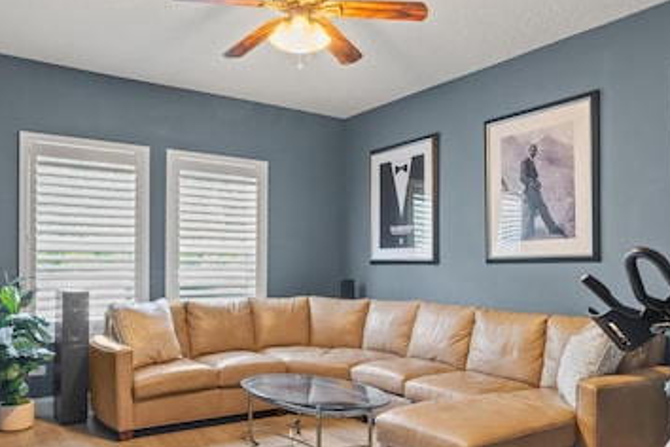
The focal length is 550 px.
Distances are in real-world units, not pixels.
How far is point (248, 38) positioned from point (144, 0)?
2.56 feet

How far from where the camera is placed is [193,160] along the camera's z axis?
5160 millimetres

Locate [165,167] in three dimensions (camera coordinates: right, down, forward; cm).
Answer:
(-153, -49, 499)

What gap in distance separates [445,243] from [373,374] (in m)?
1.46

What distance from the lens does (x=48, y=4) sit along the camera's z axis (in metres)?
3.45

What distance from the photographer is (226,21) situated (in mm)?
3690

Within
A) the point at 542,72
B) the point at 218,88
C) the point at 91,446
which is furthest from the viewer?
the point at 218,88

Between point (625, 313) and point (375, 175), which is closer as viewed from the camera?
point (625, 313)

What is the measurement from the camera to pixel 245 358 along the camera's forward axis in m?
4.30

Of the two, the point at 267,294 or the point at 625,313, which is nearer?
the point at 625,313

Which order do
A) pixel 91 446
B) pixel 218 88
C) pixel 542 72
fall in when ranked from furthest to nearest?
1. pixel 218 88
2. pixel 542 72
3. pixel 91 446

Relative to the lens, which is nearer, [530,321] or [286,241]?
[530,321]

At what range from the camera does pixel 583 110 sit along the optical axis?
3.90m

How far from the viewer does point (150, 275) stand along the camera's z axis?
15.9ft

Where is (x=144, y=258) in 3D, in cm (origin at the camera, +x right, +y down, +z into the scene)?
(-168, 32, 481)

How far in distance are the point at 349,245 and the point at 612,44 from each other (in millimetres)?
3141

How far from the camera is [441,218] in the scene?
195 inches

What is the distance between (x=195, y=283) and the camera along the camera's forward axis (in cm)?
512

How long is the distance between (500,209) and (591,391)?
6.26 ft

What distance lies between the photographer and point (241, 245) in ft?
17.8

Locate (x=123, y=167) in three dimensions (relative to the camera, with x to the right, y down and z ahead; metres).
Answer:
(-1.83, -0.47, 4.76)

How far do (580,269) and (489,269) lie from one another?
77 cm

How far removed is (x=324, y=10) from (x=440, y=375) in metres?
2.43
